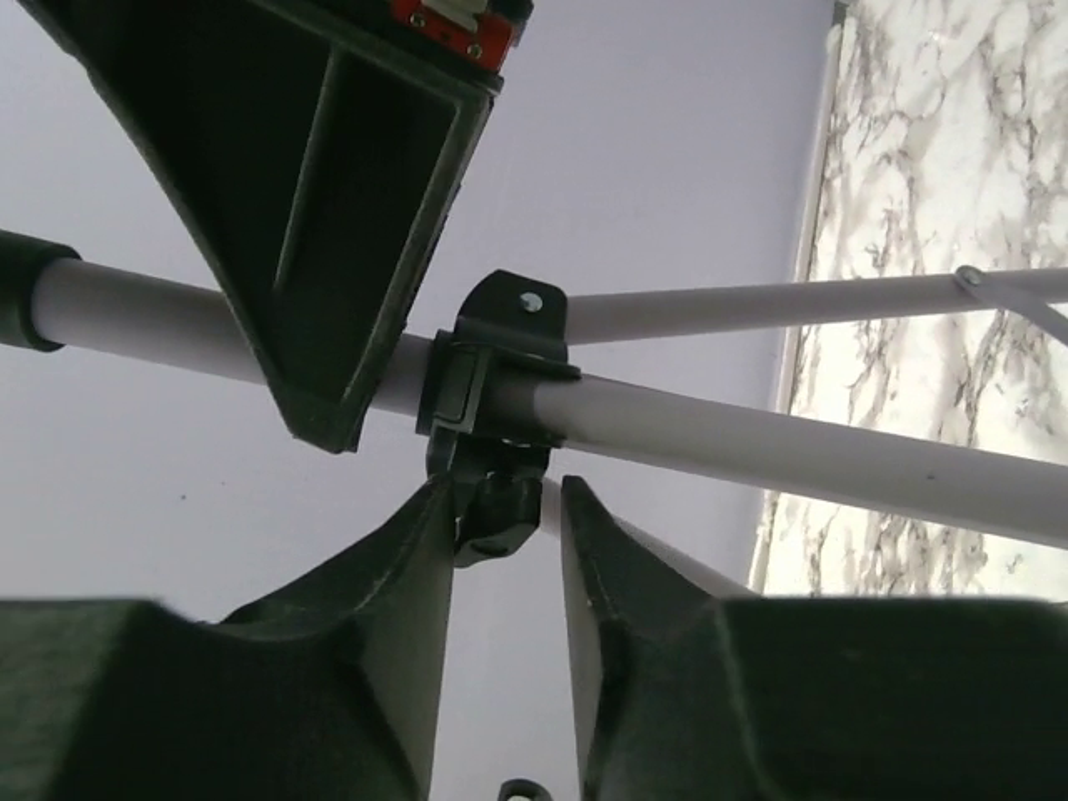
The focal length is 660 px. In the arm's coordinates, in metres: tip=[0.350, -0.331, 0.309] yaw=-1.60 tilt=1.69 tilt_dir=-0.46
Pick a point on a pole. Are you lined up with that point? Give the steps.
Pole: pixel (680, 312)
Going straight down, the gripper lands at: (510, 491)
Offset right in the picture ≈ 0.039 m
Offset up in the picture ≈ 0.049 m
Picture right, in the arm's axes = (cos(yaw), sin(yaw)) = (cos(-1.60), sin(-1.60)) = (-0.029, -1.000)
Picture up, in the arm's axes = (-sin(yaw), cos(yaw)) = (1.000, -0.029)
Move = offset right × picture right + offset up × picture up = 0.039 × (-0.029, -1.000) + 0.049 × (1.000, -0.029) = (0.048, -0.040) m
New position = tip + move = (0.350, -0.331) + (0.048, -0.040) = (0.398, -0.371) m
Distance to move = √(0.048² + (-0.040)²) = 0.062 m
Lined up (within 0.02 m)? 0.062 ≥ 0.02, so no
